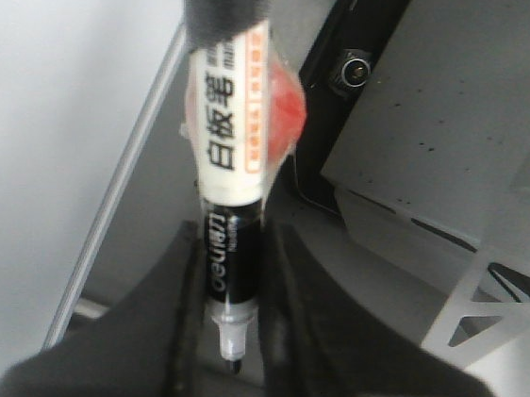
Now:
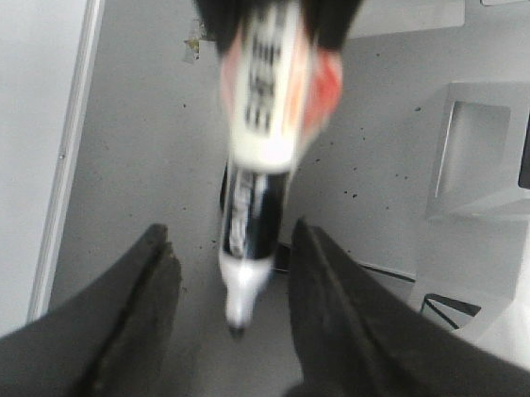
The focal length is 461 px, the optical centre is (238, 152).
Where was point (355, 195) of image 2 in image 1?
[431, 149]
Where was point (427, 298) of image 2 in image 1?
[490, 267]
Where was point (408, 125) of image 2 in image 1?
[520, 88]
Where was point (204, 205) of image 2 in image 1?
hidden
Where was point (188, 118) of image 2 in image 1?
hidden
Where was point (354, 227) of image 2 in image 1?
[421, 180]
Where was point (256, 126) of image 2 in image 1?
moved
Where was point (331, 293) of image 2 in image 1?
on the gripper
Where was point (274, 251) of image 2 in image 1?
on the gripper
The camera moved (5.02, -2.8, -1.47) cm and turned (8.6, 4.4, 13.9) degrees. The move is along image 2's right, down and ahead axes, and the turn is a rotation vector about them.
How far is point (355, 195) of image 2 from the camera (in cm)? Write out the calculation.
In image 1: (431, 149)
Lens distortion: small
With the camera's turn undone = (431, 149) rotated by (-8.6, -4.4, -13.9) degrees = (393, 176)
Shift in x = 393 − 355 = 38 px
Pixels from centre = 393 − 238 = 155 px
Depth = (focal length × move right − pixels from centre × move ahead) ÷ shift = (461 × 5.02 − 155 × (-1.47)) ÷ 38 = (2314.22 − (-227.85)) ÷ 38 = 2542.07 ÷ 38 = 66.9 cm
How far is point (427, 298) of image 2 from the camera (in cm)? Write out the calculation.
In image 1: (490, 267)
Lens distortion: small
With the camera's turn undone = (490, 267) rotated by (-8.6, -4.4, -13.9) degrees = (483, 276)
Shift in x = 483 − 427 = 56 px
Pixels from centre = 483 − 238 = 245 px
Depth = (focal length × move right − pixels from centre × move ahead) ÷ shift = (461 × 5.02 − 245 × (-1.47)) ÷ 56 = (2314.22 − (-360.15)) ÷ 56 = 2674.37 ÷ 56 = 47.8 cm
